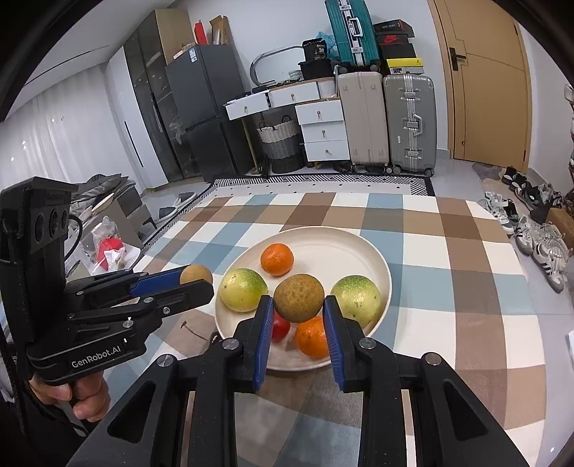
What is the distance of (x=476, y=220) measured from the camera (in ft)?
1.00

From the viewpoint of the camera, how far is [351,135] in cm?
163.5

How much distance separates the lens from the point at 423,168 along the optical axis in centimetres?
155.6

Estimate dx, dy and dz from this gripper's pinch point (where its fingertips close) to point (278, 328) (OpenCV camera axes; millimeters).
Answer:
(-21, 48, 92)

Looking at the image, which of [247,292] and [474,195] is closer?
[247,292]

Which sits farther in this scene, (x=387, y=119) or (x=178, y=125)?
(x=178, y=125)

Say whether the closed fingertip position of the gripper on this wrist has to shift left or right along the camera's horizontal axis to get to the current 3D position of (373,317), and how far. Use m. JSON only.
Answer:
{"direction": "right", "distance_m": 0.074}

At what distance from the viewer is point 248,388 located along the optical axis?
0.07 metres

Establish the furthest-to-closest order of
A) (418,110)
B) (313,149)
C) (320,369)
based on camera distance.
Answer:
(313,149) > (418,110) > (320,369)

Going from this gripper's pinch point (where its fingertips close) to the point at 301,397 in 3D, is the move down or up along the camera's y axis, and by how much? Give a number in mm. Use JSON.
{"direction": "down", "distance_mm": 109}

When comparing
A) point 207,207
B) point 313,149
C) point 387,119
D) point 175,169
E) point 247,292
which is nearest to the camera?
point 247,292

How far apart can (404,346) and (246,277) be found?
19.4 centimetres

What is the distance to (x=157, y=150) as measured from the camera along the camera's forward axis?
2.63m

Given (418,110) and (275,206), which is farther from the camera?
(418,110)

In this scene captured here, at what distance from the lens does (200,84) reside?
63.01 inches

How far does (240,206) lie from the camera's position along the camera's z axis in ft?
1.74

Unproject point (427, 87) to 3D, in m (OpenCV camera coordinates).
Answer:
(0.954, -1.179, 1.071)

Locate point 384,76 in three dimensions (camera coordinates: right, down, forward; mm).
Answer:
(671, -1319, 1207)

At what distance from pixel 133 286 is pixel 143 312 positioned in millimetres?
59

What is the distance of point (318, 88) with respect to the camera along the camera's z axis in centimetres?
143.5

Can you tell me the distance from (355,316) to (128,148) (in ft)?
14.47

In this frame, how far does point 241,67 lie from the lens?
72.26 inches

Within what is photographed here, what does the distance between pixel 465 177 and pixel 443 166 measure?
0.968 ft

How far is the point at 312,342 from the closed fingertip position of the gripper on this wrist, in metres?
0.08

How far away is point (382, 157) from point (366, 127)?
0.30 meters

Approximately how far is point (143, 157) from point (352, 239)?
397.7cm

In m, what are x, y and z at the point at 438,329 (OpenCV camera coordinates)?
(0.156, 0.089, 0.196)
